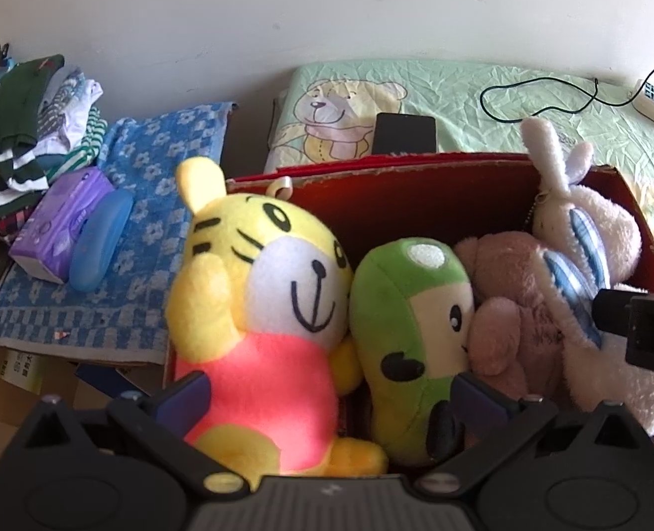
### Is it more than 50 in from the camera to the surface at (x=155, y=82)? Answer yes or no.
No

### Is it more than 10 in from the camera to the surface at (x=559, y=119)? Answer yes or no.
Yes

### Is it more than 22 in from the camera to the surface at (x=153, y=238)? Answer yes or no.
No

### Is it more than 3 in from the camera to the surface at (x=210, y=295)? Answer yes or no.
Yes

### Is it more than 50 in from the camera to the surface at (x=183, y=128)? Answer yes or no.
No

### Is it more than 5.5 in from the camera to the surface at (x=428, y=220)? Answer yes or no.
Yes

